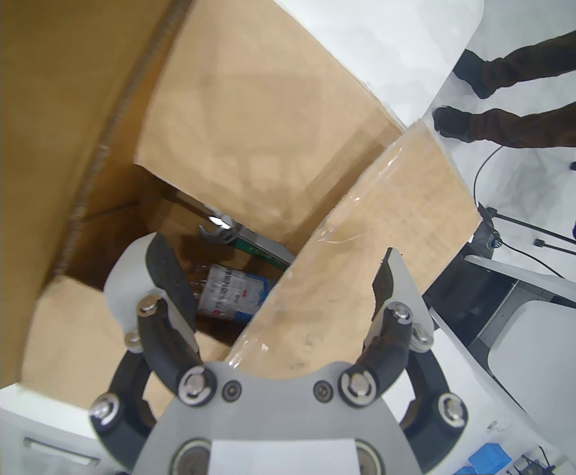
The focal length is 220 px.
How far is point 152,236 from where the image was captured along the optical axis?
0.102 metres

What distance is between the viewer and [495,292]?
21.26 inches

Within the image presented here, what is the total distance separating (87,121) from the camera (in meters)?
0.095

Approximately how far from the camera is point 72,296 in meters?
0.124

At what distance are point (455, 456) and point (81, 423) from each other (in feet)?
11.788

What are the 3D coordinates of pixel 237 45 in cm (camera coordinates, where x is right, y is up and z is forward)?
(-2.3, 10.6, 11.2)

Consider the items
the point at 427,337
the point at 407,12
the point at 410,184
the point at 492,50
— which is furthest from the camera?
the point at 492,50

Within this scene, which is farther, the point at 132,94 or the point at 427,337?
the point at 132,94

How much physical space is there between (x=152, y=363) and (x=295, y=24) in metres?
0.167

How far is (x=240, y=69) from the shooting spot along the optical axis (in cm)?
11.9

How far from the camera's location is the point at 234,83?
0.122m

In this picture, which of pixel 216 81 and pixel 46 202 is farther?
pixel 216 81

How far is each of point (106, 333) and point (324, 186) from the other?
0.179 meters

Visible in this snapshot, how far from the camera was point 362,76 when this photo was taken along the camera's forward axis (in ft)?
0.864

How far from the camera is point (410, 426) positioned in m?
0.063

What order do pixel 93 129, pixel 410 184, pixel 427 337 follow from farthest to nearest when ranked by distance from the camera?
pixel 410 184
pixel 93 129
pixel 427 337

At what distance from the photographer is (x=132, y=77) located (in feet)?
0.336

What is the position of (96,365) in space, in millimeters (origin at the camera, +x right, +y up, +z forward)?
(-129, -89, 142)

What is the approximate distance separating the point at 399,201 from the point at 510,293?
2.183 feet

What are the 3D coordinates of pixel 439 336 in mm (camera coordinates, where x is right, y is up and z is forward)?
(1077, -655, 1389)

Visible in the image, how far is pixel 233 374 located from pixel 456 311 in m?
0.771

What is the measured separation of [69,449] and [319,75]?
2316mm

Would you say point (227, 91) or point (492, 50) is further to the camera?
point (492, 50)
